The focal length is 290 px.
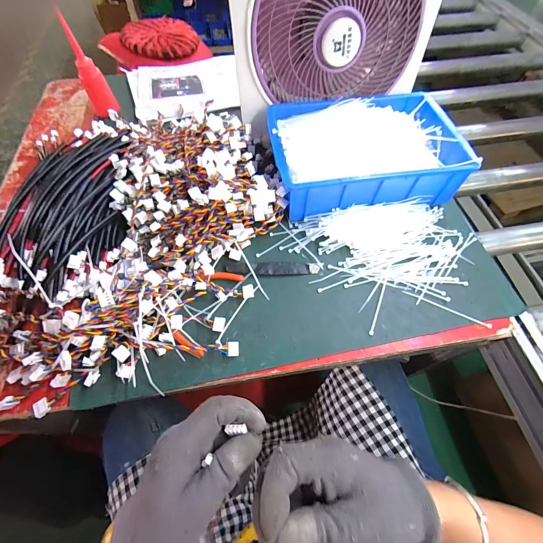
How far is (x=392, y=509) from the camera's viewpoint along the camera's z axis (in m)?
0.21

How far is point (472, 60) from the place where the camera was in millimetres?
809

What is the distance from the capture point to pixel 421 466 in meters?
0.42

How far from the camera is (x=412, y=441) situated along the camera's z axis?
43.6 centimetres

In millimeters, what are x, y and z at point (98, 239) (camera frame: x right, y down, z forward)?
(-250, -46, 416)

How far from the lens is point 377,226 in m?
0.45

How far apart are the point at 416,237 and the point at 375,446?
326 mm

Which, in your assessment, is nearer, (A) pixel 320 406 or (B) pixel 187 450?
(B) pixel 187 450

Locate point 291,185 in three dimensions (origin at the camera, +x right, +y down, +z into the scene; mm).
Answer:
(28, -121, 404)

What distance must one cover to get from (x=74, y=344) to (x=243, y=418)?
24.4 cm

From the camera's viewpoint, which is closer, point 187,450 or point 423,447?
point 187,450

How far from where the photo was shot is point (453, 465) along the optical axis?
92.1 centimetres

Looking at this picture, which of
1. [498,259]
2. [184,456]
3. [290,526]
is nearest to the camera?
[290,526]

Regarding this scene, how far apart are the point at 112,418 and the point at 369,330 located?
459 millimetres

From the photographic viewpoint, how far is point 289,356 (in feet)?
1.21

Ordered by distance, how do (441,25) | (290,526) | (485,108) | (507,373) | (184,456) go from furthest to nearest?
(485,108) → (441,25) → (507,373) → (184,456) → (290,526)

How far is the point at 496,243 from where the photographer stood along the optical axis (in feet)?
1.67

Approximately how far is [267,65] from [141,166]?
261mm

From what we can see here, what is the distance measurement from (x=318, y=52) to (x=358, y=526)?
22.44 inches

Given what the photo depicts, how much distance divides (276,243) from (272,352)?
0.17 metres

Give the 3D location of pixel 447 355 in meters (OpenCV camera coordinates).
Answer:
(0.297, 0.143, 0.486)

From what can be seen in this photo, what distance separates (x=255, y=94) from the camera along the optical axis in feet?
1.62

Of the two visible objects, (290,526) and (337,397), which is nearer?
(290,526)
